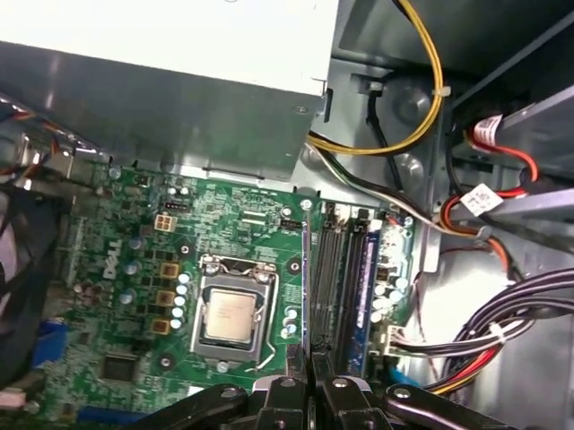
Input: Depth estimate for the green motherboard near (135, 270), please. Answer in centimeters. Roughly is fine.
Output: About 24 centimeters
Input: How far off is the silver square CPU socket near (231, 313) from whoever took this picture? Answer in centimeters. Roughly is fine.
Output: About 23 centimeters
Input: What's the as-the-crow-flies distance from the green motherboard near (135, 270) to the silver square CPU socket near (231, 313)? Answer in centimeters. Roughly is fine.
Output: About 7 centimeters
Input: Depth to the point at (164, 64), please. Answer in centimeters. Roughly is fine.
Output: About 11 centimeters
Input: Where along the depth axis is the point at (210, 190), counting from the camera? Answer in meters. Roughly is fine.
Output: About 0.24 meters
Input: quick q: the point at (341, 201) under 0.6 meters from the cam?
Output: Yep
